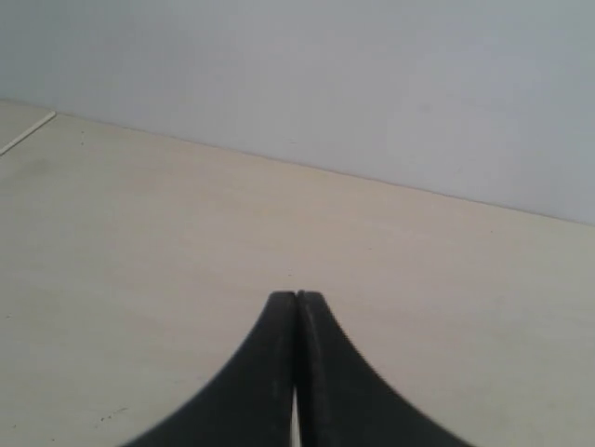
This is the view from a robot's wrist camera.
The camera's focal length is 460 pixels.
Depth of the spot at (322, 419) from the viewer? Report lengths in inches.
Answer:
2.6
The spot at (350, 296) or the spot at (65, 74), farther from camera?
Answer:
spot at (65, 74)
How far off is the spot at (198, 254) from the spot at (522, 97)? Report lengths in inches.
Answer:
18.2
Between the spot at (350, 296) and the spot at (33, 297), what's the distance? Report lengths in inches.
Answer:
11.5
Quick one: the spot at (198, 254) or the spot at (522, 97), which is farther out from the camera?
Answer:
spot at (522, 97)
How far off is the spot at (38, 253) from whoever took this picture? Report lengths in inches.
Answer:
17.5
